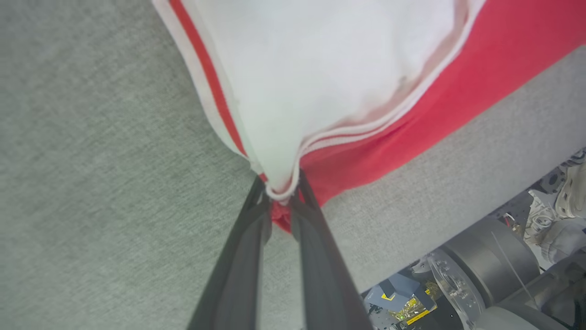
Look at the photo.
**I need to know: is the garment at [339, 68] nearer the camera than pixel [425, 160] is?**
Yep.

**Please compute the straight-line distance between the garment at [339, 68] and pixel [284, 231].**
3.3 inches.

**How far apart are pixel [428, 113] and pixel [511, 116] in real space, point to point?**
2.6 inches.

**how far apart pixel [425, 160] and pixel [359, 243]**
2.5 inches.

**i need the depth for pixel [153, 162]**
3.6 inches.

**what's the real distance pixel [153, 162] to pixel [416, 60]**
4.7 inches.

